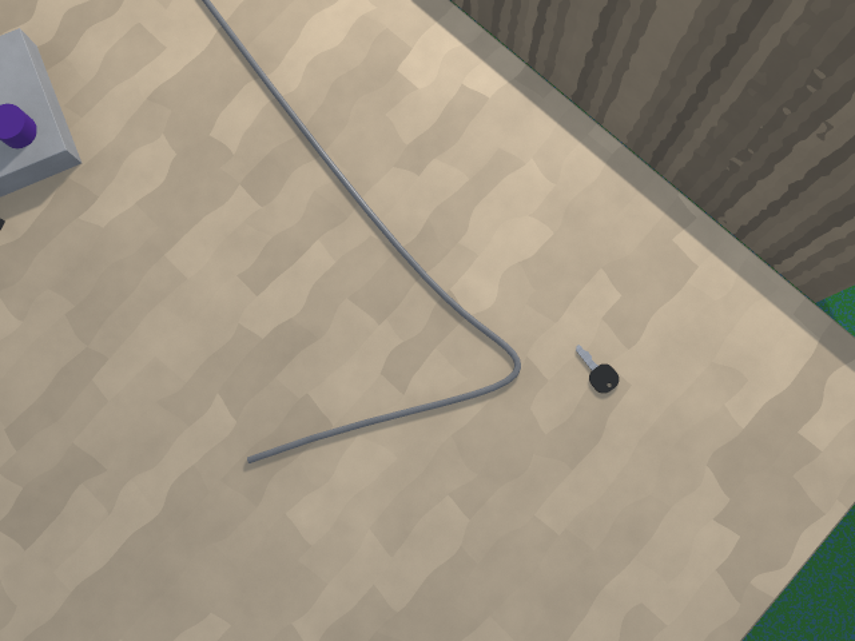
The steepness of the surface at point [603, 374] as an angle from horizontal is 0 degrees.
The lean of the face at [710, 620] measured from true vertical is 90 degrees.
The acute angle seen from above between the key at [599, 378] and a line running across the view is 53 degrees.
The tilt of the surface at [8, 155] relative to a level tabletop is 1 degree.
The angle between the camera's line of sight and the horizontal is 80 degrees.
